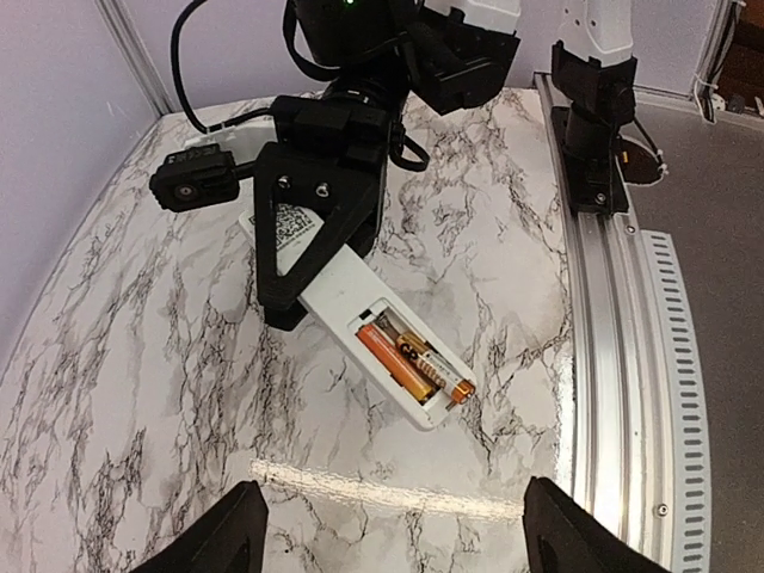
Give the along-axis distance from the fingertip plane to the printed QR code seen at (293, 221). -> Estimated 13.9 centimeters.
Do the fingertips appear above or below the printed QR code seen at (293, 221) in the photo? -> In the photo, the fingertips are below the printed QR code seen at (293, 221).
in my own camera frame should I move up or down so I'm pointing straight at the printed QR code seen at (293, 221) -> Camera frame says up.
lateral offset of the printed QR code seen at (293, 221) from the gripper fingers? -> Close to 5.2 centimeters to the left.
